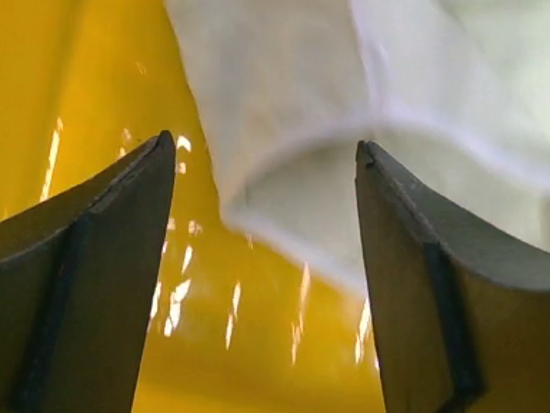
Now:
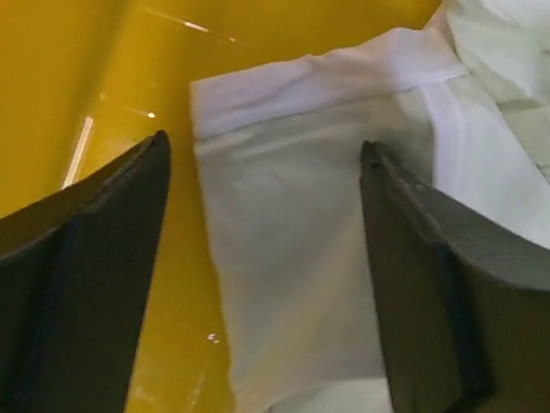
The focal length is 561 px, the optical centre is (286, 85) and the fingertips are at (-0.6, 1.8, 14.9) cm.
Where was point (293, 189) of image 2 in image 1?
[240, 22]
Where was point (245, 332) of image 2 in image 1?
[219, 140]
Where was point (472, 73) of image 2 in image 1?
out of view
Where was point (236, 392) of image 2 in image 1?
[219, 190]
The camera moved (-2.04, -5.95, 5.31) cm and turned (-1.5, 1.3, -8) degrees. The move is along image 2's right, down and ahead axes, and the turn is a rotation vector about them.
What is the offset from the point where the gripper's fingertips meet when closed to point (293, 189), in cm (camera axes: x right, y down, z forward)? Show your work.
Match in image 1: (240, 22)
Lens distortion: small
With the camera's turn undone = (240, 22) rotated by (1.5, -1.3, 8) degrees = (237, 0)
Parallax in y = 0 - 189 = -189 px
Pixels from centre = 0 - 85 = -85 px
Depth = (focal length · move down - pixels from centre · move ahead) / parallax = (561 · (-5.95) - (-85) · 5.31) / (-189) = (-3337.95 - (-451.35)) / (-189) = -2886.6 / (-189) = 15.3 cm
Right of the camera = (x - centre x) · depth / focal length = (293 - 286) · 15.3 / 561 = 0.2 cm
Down from the camera = (y - centre y) · depth / focal length = (189 - 85) · 15.3 / 561 = 2.8 cm
Offset = (right, down, depth) - fingertips = (0.2, 2.8, 15.3) - (-0.6, 1.8, 14.9) = (0.8, 1.0, 0.4) cm
Would the fingertips close on that exact spot? yes
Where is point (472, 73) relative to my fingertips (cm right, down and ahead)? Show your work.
Match in image 1: out of view, so can't triangulate
Depth by eye ≈ 13.7 cm
Right of the camera = (x - centre x) · depth / focal length = (472 - 286) · 13.7 / 561 = 4.5 cm
Down from the camera = (y - centre y) · depth / focal length = (73 - 85) · 13.7 / 561 = -0.3 cm
Offset = (right, down, depth) - fingertips = (4.5, -0.3, 13.7) - (-0.6, 1.8, 14.9) = (5.1, -2.1, -1.2) cm
Would the fingertips close on that exact spot? no
